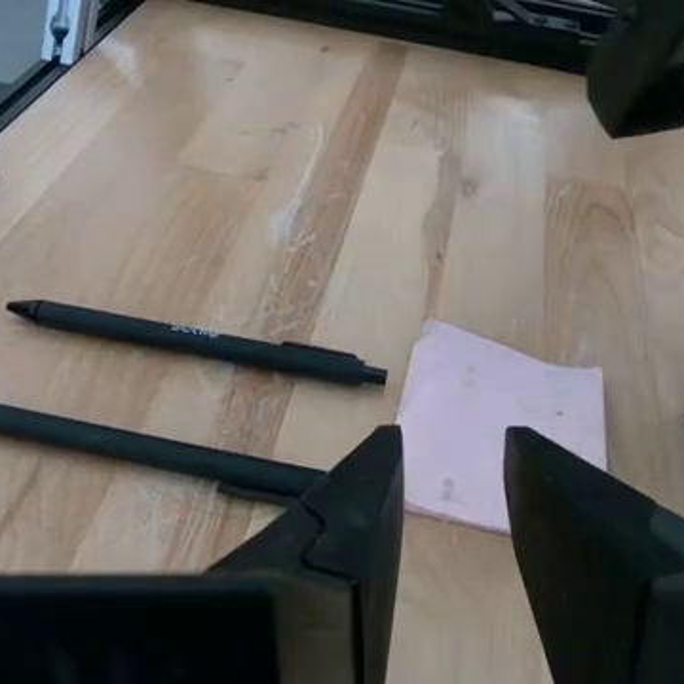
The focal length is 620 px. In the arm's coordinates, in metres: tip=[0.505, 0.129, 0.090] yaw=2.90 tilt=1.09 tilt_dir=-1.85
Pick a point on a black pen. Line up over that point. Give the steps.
Black pen: pixel (285, 358)
Going straight down, the gripper lands at: (400, 623)
Offset right in the picture ≈ -0.044 m
Offset up in the picture ≈ 0.089 m
Picture right, in the arm's axes = (cos(yaw), sin(yaw)) = (cos(2.90), sin(2.90)) = (-0.971, 0.239)
Picture up, in the arm's axes = (-sin(yaw), cos(yaw)) = (-0.239, -0.971)
Move = offset right × picture right + offset up × picture up = -0.044 × (-0.971, 0.239) + 0.089 × (-0.239, -0.971) = (0.021, -0.097) m
Goal = tip + move = (0.505, 0.129) + (0.021, -0.097) = (0.526, 0.032) m
Distance to move = √(0.021² + (-0.097)²) = 0.099 m
Lined up already (within 0.02 m)? 0.099 ≥ 0.02, so no
